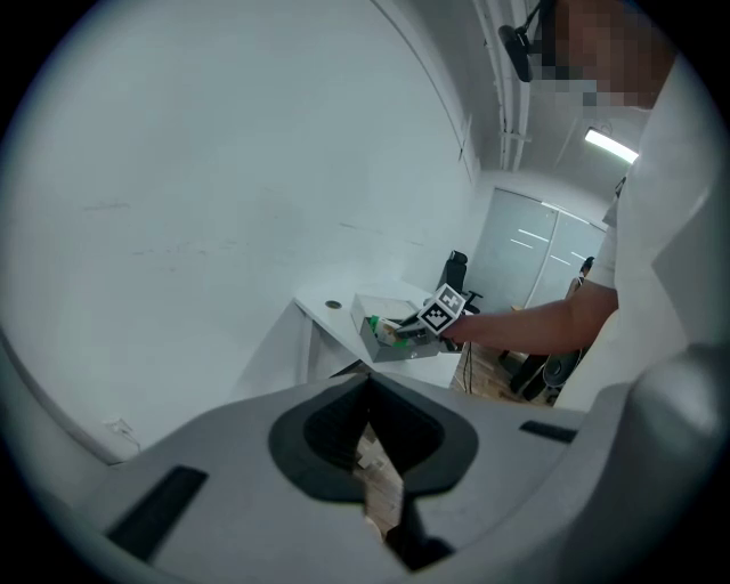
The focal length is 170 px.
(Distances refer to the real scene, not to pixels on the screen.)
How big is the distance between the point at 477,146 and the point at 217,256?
279.4 centimetres

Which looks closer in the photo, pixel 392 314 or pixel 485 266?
pixel 392 314

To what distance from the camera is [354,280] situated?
0.874m

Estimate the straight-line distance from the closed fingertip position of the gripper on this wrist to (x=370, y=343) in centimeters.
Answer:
35.6

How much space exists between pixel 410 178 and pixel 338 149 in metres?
0.536

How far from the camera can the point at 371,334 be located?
459 mm

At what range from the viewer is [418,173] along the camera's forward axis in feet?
2.995

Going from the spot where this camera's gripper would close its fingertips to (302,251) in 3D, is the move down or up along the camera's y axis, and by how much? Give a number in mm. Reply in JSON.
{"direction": "up", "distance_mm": 201}

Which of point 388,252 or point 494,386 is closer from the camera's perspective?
point 388,252

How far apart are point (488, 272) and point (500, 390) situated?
5.617 ft

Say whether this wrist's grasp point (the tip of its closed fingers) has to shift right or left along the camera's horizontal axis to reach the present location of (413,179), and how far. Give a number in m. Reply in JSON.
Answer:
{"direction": "right", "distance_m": 0.277}

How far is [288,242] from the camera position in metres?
0.529

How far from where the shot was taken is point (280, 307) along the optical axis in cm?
60.4

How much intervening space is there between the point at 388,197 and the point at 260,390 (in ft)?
3.706

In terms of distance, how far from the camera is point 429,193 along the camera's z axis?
111.2cm

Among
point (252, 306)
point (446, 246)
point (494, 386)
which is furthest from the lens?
point (446, 246)

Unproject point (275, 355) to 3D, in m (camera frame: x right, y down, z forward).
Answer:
(-0.388, 0.271, 0.668)

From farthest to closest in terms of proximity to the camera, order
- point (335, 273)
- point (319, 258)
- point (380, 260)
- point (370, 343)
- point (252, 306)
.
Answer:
point (380, 260)
point (335, 273)
point (319, 258)
point (252, 306)
point (370, 343)

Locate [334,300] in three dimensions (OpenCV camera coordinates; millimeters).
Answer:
(-127, 33, 696)

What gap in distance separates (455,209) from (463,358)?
1.709 m

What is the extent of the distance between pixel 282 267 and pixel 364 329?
0.345 meters

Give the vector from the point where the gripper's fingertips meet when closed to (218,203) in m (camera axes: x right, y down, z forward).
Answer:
(-0.379, -0.278, 0.217)

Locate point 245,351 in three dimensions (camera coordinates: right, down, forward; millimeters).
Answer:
(-449, 223, 551)

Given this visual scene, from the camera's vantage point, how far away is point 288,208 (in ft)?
1.572

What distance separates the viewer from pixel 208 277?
37.6cm

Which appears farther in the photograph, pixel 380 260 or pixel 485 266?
pixel 485 266

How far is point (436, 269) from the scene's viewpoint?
1964 millimetres
